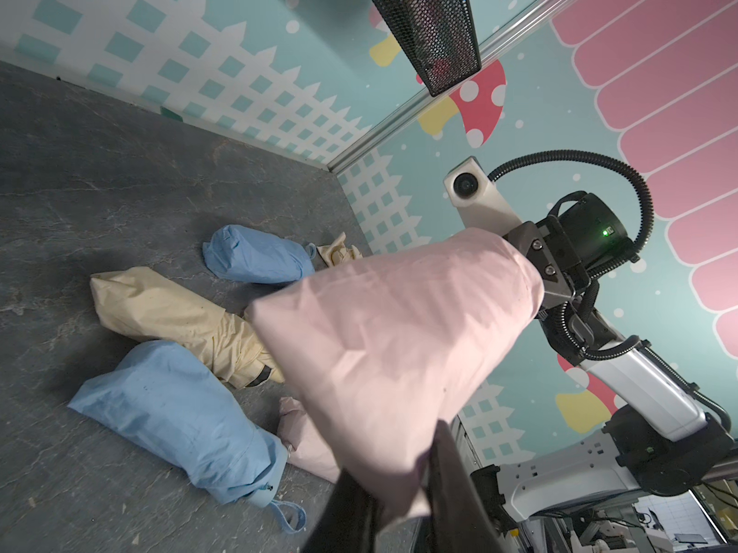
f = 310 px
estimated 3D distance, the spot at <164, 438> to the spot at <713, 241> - 94 cm
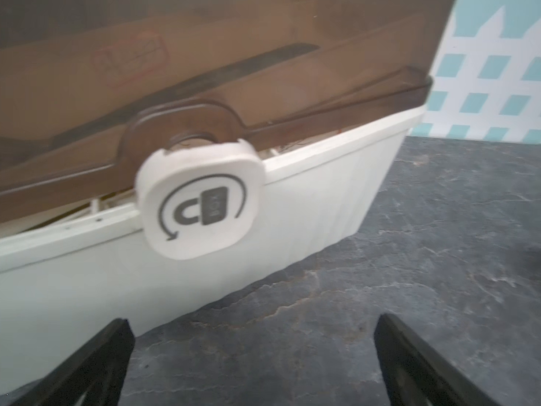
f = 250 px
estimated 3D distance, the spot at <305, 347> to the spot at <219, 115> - 16 cm
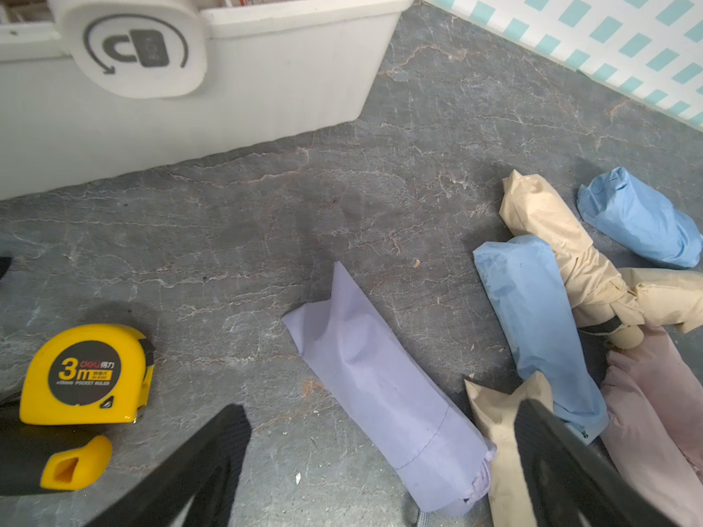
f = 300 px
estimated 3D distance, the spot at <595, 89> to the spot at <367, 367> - 53 cm
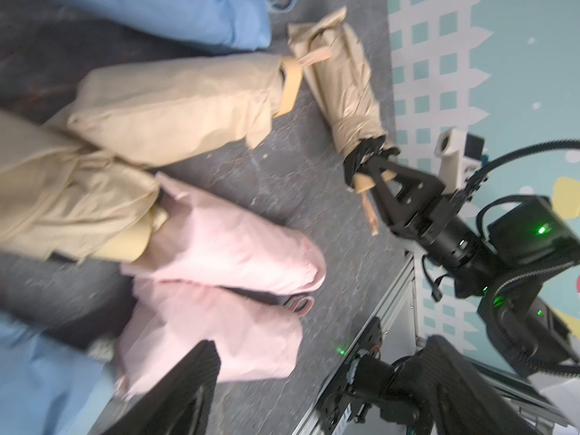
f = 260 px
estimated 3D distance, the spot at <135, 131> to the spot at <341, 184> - 29 cm
